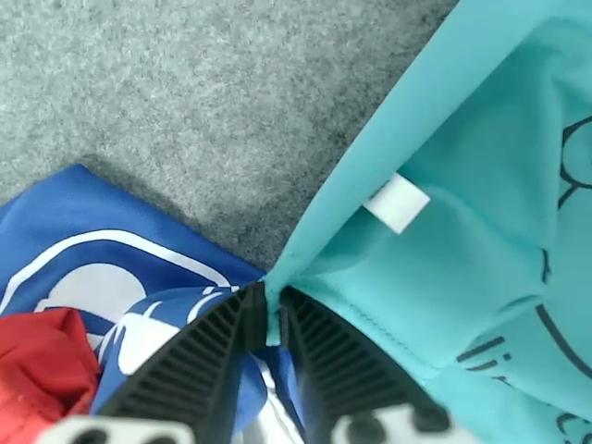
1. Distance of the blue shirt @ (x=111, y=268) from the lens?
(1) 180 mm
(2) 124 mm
1
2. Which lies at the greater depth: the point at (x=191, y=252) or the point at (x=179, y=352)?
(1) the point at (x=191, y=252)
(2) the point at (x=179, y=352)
1
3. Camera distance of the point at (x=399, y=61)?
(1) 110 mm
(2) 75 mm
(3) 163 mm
3
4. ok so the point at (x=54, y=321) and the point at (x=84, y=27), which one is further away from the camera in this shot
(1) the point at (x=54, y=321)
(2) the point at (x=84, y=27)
2
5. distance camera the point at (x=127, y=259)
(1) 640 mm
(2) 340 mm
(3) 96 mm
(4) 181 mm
4
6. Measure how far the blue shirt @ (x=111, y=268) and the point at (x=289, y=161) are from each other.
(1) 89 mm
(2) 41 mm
1
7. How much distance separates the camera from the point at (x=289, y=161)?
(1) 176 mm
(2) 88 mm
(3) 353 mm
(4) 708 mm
1
